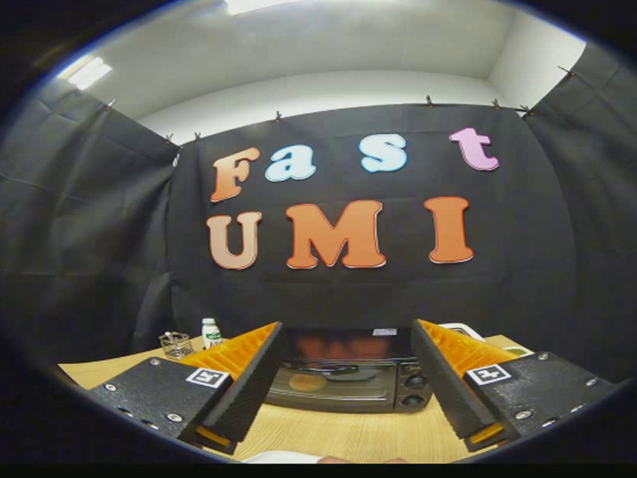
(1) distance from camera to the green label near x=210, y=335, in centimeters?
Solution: 71.0 cm
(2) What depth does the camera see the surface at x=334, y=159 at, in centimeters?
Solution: 107.0 cm
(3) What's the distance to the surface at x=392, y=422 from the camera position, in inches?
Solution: 11.9 in
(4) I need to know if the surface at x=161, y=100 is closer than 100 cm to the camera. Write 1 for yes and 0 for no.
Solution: 0
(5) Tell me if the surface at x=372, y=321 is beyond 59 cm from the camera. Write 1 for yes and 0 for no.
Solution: 1
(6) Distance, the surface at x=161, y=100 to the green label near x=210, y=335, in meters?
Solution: 2.653 m
